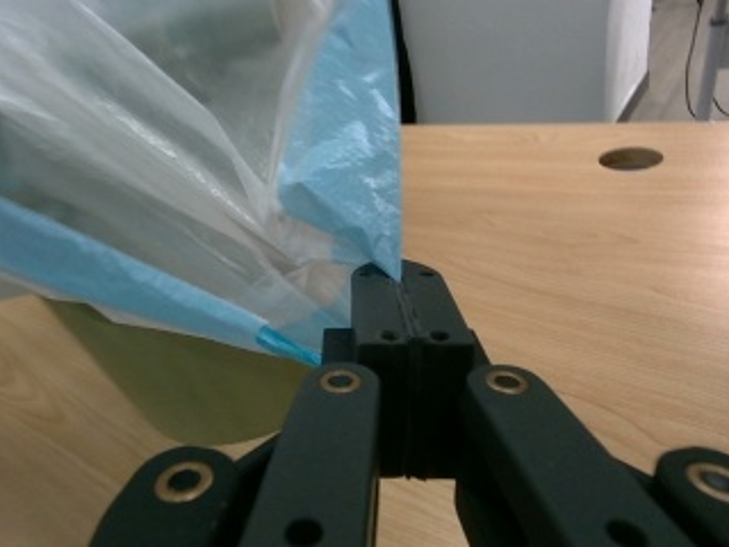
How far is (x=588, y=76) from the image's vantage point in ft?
5.400

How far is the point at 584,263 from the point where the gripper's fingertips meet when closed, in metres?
0.256

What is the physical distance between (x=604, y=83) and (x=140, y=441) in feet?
5.858

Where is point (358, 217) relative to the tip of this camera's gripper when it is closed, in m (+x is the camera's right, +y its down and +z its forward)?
(-0.007, -0.021, 0.019)

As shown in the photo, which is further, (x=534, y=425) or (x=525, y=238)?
(x=525, y=238)

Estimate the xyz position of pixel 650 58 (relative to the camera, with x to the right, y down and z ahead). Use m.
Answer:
(1.433, -1.081, 2.510)

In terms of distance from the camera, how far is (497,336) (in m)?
0.289

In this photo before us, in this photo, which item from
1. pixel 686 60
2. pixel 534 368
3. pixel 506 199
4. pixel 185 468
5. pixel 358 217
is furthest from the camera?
pixel 686 60

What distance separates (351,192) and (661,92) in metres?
2.470

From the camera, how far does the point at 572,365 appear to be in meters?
0.260

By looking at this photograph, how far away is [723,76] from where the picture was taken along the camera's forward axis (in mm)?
2131

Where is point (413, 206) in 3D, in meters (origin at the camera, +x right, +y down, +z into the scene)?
(0.044, -0.061, 0.448)

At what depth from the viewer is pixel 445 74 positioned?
1897mm

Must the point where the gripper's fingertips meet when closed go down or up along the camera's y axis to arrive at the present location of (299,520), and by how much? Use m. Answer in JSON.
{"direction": "down", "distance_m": 0.018}

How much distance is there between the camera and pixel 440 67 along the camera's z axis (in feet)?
6.205

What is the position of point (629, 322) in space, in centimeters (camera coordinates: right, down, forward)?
(14.6, 2.7, 27.6)

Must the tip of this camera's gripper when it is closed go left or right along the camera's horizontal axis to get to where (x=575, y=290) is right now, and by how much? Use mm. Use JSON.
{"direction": "right", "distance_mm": 124}

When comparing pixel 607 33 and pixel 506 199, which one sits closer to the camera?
pixel 506 199

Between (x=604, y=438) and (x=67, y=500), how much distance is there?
271 mm

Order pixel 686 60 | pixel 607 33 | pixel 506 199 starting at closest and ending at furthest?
1. pixel 506 199
2. pixel 607 33
3. pixel 686 60

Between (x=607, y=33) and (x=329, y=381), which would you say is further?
(x=607, y=33)

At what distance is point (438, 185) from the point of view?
47.1cm

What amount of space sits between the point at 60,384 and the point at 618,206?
0.426m

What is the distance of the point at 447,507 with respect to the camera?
0.699 ft

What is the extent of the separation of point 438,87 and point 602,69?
0.586 m

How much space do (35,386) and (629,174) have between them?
485mm

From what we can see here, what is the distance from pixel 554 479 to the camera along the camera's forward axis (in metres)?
0.054
